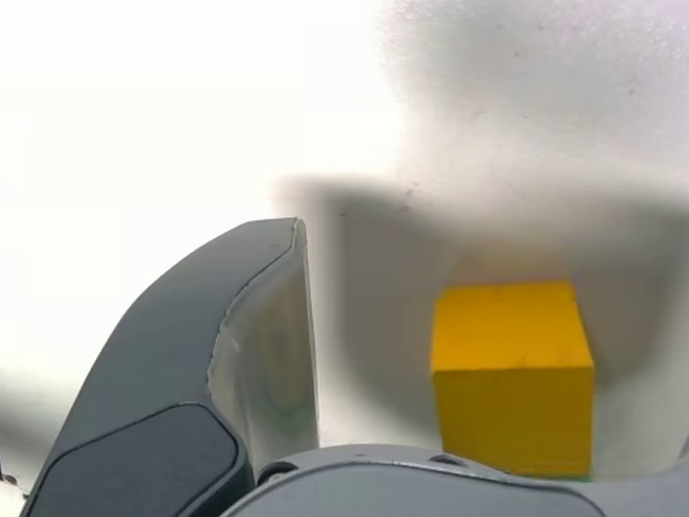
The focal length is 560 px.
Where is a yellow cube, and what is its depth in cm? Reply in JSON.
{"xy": [515, 378], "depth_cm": 14.7}
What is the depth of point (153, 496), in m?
0.07
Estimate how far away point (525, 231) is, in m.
0.17
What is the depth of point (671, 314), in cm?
16.7
